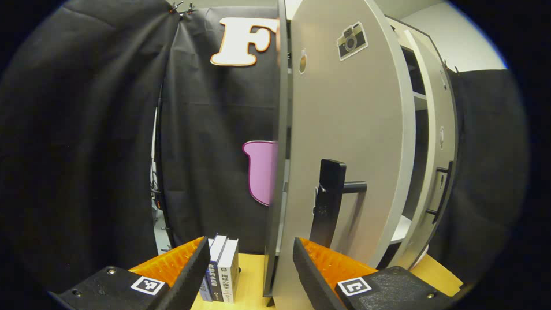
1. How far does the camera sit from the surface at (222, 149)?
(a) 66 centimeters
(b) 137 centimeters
a
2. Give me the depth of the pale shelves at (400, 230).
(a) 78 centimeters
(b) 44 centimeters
b
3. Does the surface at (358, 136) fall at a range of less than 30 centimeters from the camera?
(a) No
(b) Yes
b
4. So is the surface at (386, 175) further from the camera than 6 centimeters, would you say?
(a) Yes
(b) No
a
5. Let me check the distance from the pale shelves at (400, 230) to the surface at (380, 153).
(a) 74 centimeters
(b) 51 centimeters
b
